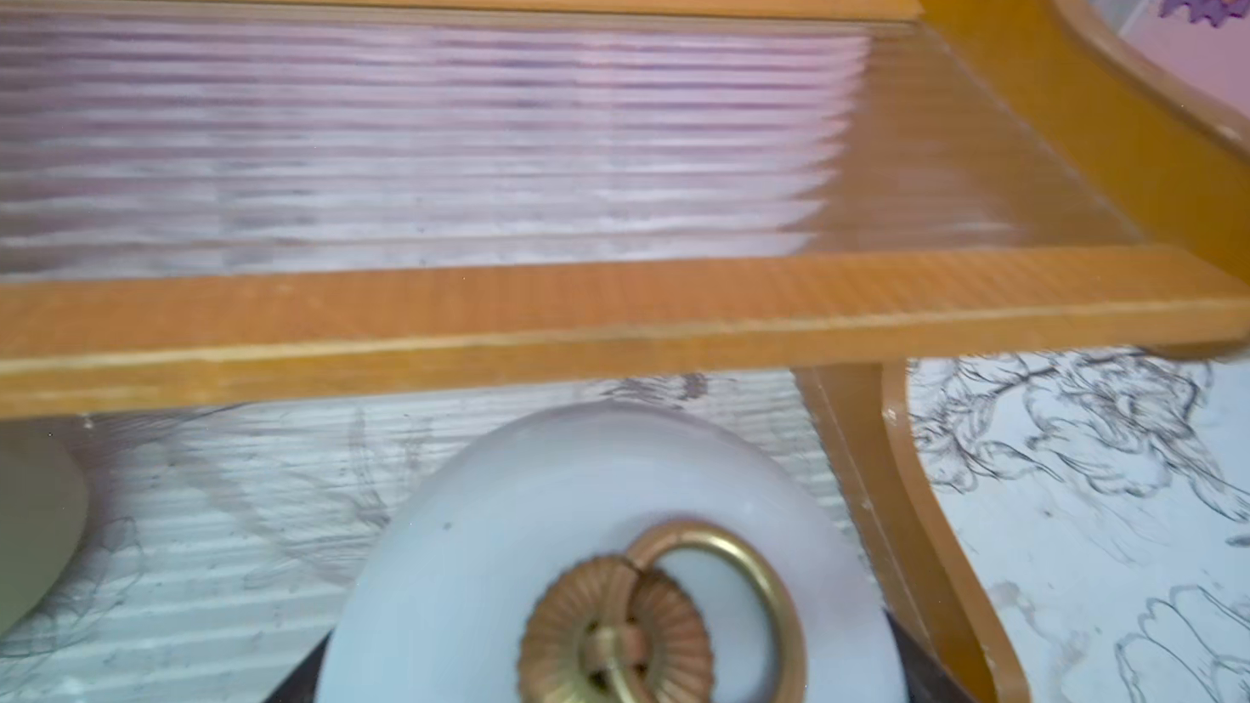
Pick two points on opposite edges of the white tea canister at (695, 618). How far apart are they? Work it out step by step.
Real size: about 7.6 cm
Opposite edges: (340, 618), (887, 618)
Size in the image = 887 - 340 = 547 px
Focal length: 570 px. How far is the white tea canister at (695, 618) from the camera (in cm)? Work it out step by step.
Depth = focal length * real size / size in the image = 570 * 7.6 / 547 = 7.9 cm
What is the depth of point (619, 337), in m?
0.086
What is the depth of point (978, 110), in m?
0.157
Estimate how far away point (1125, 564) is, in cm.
24.0
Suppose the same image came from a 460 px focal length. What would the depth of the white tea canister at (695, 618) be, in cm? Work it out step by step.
Depth = focal length * real size / size in the image = 460 * 7.6 / 547 = 6.4 cm
